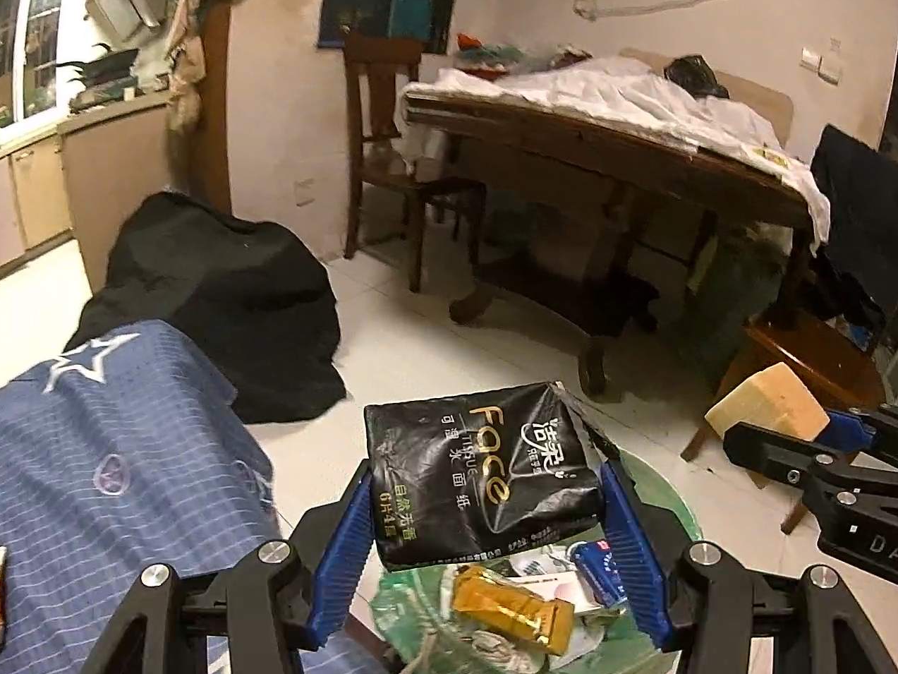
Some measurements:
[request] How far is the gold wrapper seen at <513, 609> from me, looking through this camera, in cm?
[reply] Approximately 30.9cm.
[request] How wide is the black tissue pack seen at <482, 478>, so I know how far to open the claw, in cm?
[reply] Approximately 5.9cm.
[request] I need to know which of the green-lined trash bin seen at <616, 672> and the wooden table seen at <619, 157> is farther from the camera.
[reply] The wooden table.
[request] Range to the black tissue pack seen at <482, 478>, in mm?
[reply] Approximately 103mm.
